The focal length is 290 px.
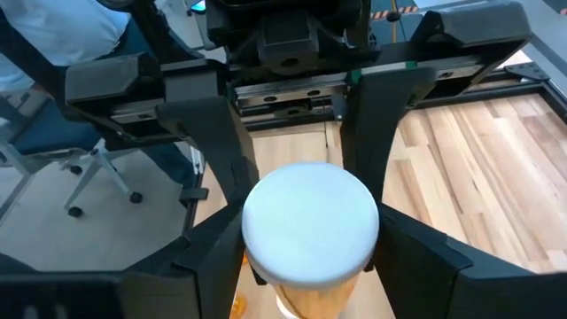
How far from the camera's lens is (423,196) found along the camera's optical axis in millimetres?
504

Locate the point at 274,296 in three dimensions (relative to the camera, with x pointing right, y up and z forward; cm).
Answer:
(-1.1, -19.1, 40.5)

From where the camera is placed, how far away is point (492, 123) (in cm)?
57.3

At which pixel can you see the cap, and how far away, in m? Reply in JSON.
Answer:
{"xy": [257, 244], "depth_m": 0.088}

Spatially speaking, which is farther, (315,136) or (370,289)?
(315,136)

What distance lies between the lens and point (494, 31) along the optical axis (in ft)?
0.337

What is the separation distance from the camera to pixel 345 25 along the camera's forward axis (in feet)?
0.391

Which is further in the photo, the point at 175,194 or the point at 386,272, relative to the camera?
the point at 175,194

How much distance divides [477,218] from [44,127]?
1.663 metres

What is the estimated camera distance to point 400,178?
53.5cm

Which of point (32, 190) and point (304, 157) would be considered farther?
point (32, 190)

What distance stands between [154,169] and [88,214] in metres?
0.446

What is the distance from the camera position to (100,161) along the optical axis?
65.63 inches

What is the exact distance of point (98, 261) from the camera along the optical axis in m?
1.465

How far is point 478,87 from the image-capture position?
631 millimetres

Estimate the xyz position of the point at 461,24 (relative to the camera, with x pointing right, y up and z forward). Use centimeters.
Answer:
(6.5, 5.0, 10.3)

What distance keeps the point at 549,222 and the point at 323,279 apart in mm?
541

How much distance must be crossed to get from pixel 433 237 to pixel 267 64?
0.272 feet
